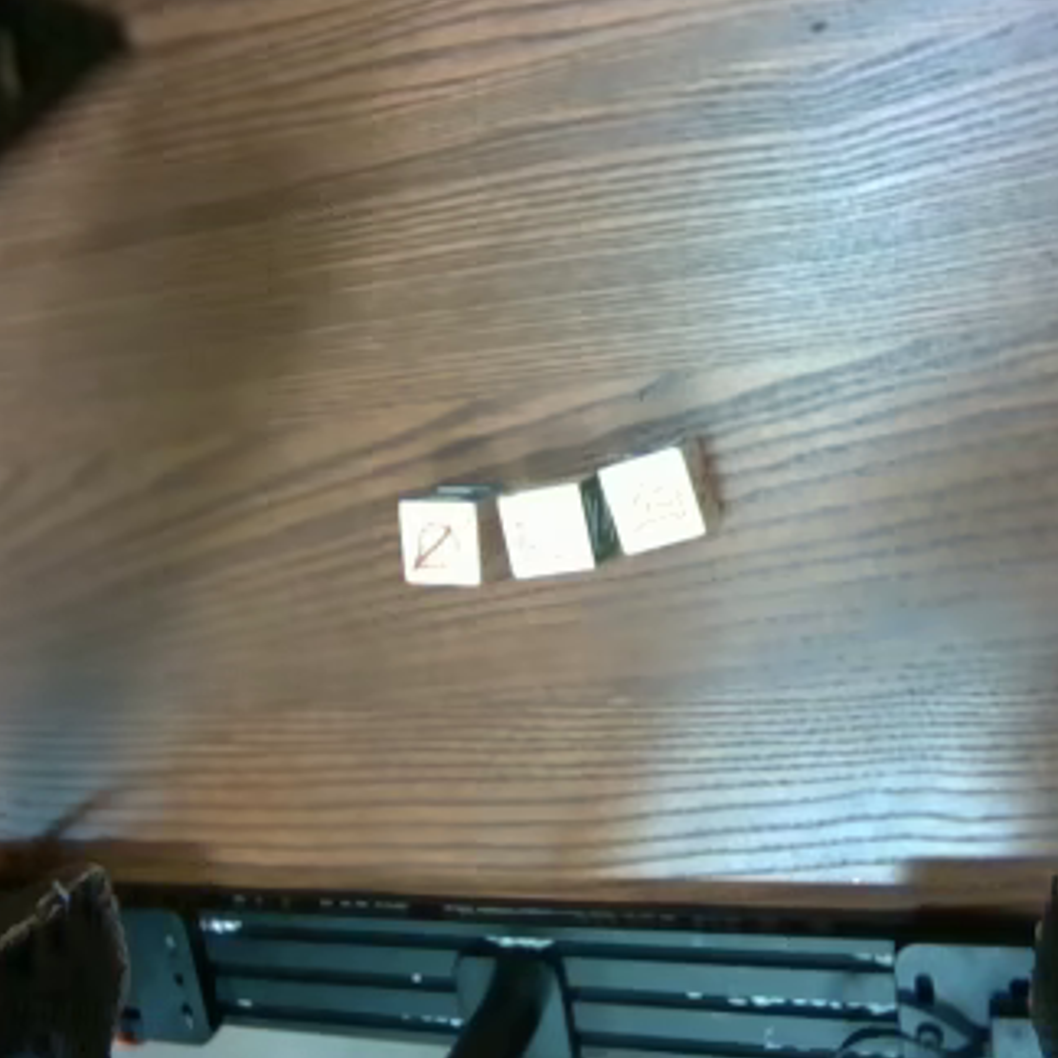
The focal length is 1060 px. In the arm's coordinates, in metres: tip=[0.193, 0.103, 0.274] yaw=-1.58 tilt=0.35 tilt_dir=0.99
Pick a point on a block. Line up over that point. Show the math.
Block: pixel (657, 494)
Going straight down, the gripper lands at: (822, 447)
Offset right in the picture: about -0.050 m
Offset up in the picture: about -0.014 m
Picture right, in the arm's axes = (cos(yaw), sin(yaw)) = (cos(-1.58), sin(-1.58)) = (-0.009, -1.000)
Picture up, in the arm's axes = (-sin(yaw), cos(yaw)) = (1.000, -0.009)
Move = offset right * picture right + offset up * picture up = -0.050 * (-0.009, -1.000) + (-0.014) * (1.000, -0.009) = (-0.014, 0.050) m
Target = tip + move = (0.193, 0.103) + (-0.014, 0.050) = (0.179, 0.153) m
Distance to move = sqrt((-0.014)^2 + 0.050^2) = 0.052 m
Lined up before moving (within 0.02 m)? 0.052 >= 0.02, so no
